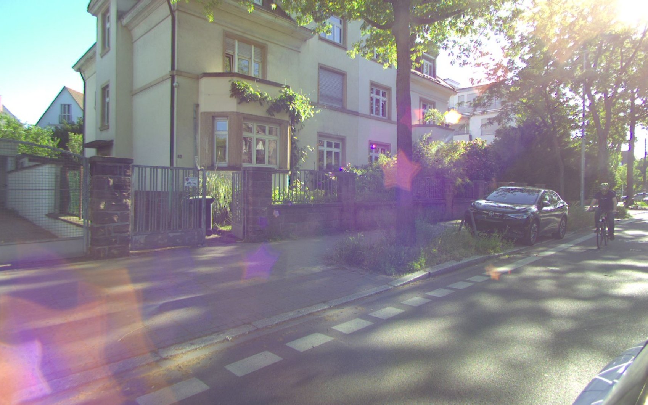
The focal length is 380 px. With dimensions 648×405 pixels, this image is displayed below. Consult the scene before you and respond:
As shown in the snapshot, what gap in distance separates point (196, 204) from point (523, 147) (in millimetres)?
25039

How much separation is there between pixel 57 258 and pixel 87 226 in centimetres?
75

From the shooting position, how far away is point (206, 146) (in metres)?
12.2

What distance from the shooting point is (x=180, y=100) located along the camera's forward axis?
42.0 feet

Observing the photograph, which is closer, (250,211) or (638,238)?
(250,211)

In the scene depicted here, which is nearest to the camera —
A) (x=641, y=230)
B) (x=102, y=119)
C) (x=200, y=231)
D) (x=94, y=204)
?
(x=94, y=204)

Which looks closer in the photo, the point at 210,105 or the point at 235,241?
the point at 235,241

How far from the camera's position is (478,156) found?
2553 cm

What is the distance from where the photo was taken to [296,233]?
9.97 meters

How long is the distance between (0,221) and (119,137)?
5.27 m

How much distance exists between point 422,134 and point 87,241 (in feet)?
65.1

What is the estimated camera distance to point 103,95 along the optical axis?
16.6 m

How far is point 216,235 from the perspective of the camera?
1016cm

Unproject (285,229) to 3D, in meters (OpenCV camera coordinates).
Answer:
(-1.02, 0.67, 9.92)

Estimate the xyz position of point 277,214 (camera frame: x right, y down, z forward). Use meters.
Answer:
(-1.21, 0.31, 9.69)

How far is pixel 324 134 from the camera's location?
1823cm

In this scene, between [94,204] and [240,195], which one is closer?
[94,204]

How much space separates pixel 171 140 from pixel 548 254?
11571 mm

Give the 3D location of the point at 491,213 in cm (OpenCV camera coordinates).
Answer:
(481, 30, 1121)

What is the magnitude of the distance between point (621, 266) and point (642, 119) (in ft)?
125

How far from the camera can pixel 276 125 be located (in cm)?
1461

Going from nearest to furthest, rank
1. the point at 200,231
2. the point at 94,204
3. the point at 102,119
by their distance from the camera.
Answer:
1. the point at 94,204
2. the point at 200,231
3. the point at 102,119

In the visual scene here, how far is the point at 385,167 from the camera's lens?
42.8 feet
